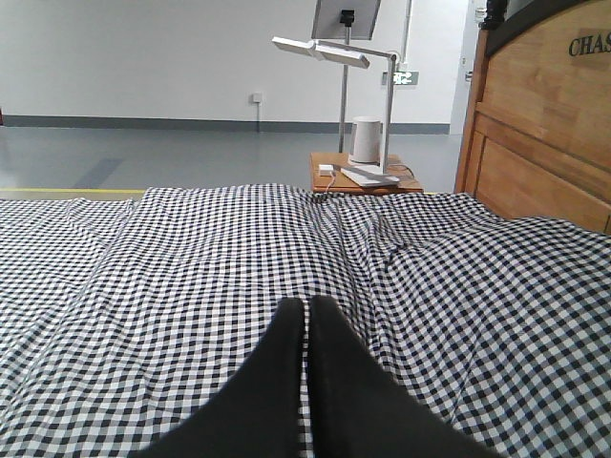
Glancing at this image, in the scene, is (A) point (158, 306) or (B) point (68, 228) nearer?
(A) point (158, 306)

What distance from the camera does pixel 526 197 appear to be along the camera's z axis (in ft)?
3.87

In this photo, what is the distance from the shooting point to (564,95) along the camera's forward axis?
991 mm

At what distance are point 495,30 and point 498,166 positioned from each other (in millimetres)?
365

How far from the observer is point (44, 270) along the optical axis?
107.7 cm

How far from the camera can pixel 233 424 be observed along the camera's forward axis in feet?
0.21

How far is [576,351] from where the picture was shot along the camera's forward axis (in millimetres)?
615

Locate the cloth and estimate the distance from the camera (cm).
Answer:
[240,248], 102.5 cm

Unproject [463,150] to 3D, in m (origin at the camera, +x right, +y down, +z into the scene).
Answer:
(0.525, -0.211, 1.581)

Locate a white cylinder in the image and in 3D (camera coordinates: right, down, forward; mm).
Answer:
(365,138), at (239, -302, 1908)

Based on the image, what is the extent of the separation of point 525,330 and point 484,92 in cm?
90.7

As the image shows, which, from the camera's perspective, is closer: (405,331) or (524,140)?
(405,331)

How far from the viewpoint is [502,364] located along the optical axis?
0.67 m

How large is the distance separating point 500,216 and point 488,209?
0.05 metres

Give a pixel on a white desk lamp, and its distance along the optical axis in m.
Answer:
(329, 50), 1.465 m

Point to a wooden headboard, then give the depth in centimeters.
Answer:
(535, 125), 111.2 centimeters

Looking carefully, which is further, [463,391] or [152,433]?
[463,391]

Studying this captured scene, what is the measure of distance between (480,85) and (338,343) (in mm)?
1456

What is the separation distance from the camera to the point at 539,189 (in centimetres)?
111.1

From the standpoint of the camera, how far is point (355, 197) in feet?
4.91

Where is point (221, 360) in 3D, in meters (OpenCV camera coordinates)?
(-0.123, 0.212, 0.681)
